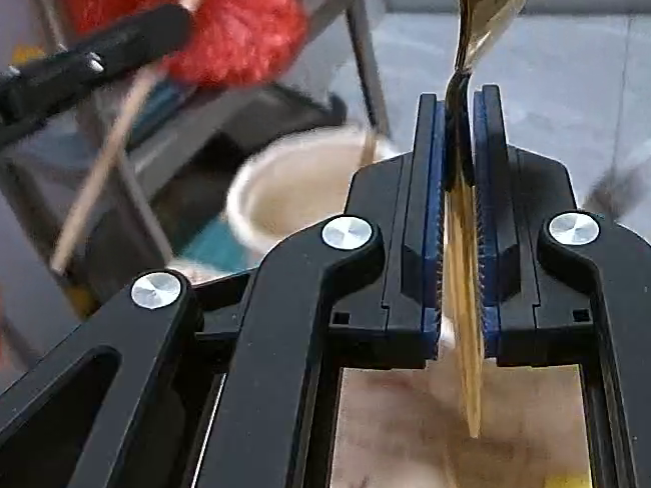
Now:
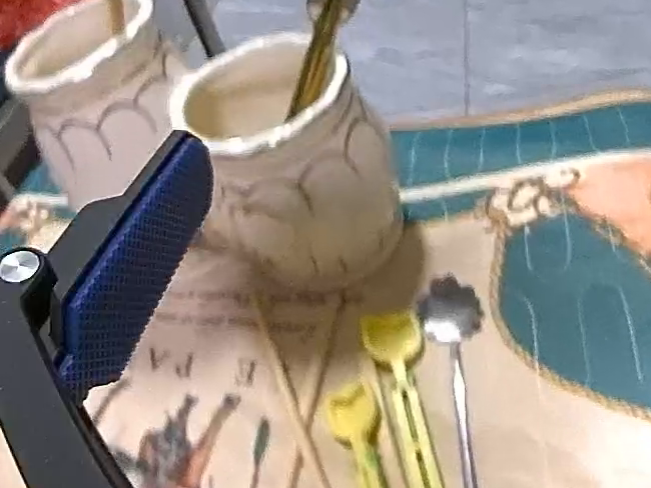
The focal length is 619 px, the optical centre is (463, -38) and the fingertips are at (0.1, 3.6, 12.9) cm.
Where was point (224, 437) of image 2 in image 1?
out of view
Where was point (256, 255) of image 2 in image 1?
[443, 399]
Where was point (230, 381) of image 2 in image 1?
out of view
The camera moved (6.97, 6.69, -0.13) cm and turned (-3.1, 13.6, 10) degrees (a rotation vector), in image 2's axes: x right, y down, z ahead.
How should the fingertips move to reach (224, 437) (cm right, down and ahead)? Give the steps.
Match in image 1: out of view, so can't triangulate
Estimated depth ~ 18.2 cm
Right of the camera ~ -9.7 cm
Down from the camera ~ 19.4 cm
From the fingertips = (right, down, depth) - fingertips = (-9.7, 19.4, 18.2) - (0.1, 3.6, 12.9) = (-9.8, 15.8, 5.3) cm
Between the fingers? no
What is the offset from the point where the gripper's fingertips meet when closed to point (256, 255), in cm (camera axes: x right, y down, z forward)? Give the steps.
Match in image 1: (443, 399)
Lens distortion: too large to triangulate
Estimated depth ~ 23.0 cm
Right of the camera ~ -8.7 cm
Down from the camera ~ 12.4 cm
From the fingertips = (right, down, depth) - fingertips = (-8.7, 12.4, 23.0) - (0.1, 3.6, 12.9) = (-8.8, 8.8, 10.1) cm
Between the fingers? no
